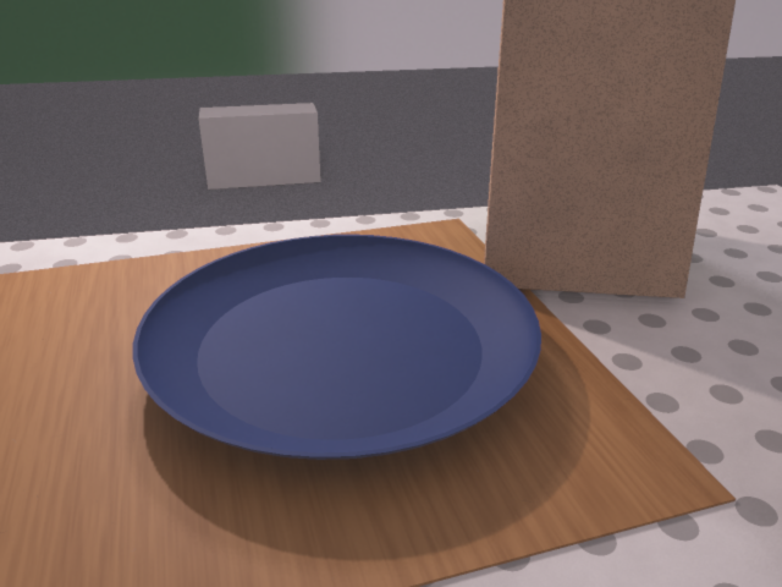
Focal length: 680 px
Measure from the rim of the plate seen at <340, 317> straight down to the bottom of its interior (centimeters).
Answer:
2.0 cm.
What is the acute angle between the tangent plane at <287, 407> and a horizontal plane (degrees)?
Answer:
0°.
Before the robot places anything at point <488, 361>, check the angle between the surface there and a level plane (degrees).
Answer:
23°.
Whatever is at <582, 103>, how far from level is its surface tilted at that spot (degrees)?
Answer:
78°.
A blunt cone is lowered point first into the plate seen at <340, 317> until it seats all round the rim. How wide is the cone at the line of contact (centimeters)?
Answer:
23.7 cm.
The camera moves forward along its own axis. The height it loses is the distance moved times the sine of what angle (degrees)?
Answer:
30°.
